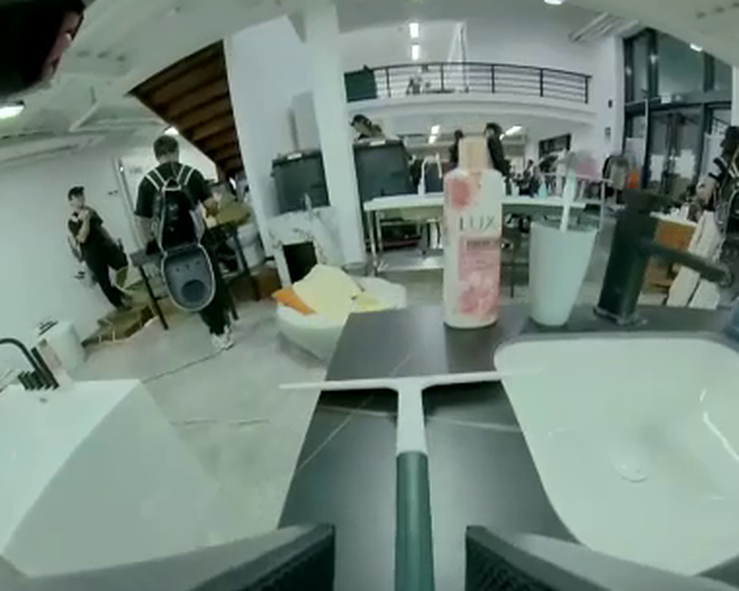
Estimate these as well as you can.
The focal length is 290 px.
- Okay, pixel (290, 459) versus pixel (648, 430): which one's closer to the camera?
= pixel (648, 430)
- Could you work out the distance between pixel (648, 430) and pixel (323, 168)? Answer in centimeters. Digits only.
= 310
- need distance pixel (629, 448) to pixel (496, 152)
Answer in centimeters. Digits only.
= 302
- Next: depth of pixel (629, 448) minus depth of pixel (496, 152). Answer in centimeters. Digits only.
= -245
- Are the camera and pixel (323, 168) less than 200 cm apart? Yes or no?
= no
